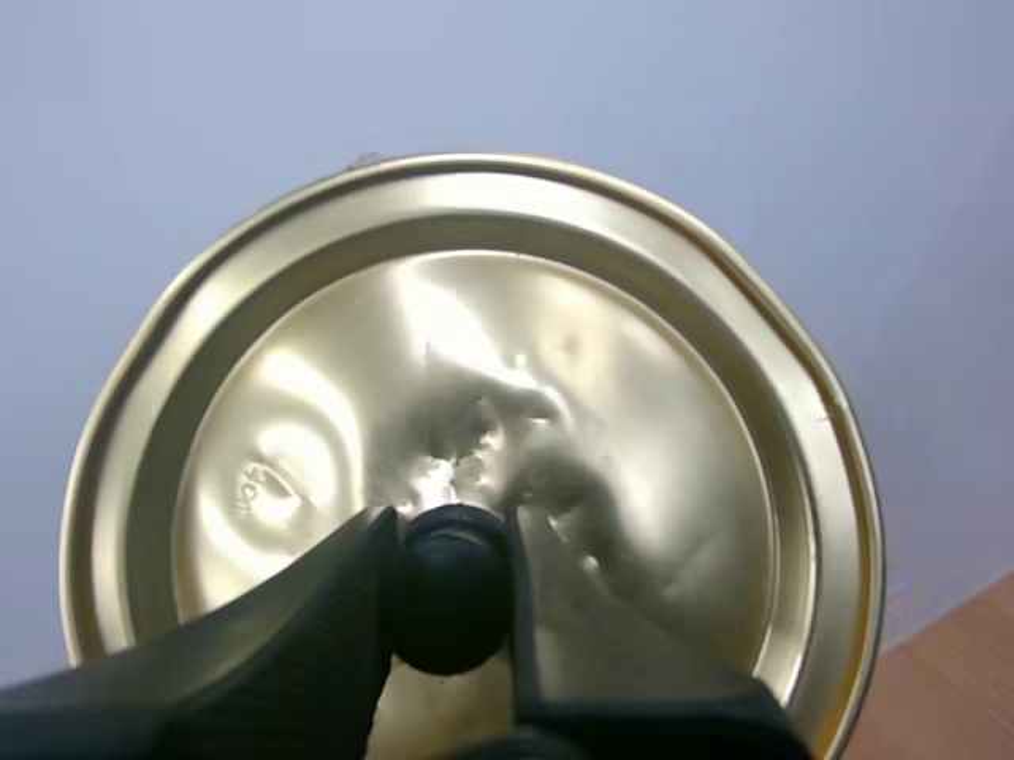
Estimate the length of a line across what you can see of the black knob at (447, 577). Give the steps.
Real size ≈ 3.1 cm
Endpoints: (447, 505), (447, 673)
Apparent size = 673 - 505 = 168 px
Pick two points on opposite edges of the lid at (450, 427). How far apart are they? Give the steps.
Real size ≈ 17.0 cm
Endpoints: (108, 384), (871, 480)
Apparent size = √((871 - 108)² + (480 - 384)²) = 769 px
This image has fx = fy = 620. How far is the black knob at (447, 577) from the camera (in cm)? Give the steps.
Depth = focal length × real size / apparent size = 620 × 3.1 / 168 = 11.4 cm
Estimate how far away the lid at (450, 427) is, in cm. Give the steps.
Depth = focal length × real size / apparent size = 620 × 17.0 / 769 = 13.7 cm
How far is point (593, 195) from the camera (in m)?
0.136
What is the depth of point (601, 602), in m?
0.084
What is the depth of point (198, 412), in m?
0.147
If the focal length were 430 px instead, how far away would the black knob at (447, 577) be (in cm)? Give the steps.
Depth = focal length × real size / apparent size = 430 × 3.1 / 168 = 7.9 cm
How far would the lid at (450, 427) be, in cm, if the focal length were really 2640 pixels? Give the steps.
Depth = focal length × real size / apparent size = 2640 × 17.0 / 769 = 58.4 cm
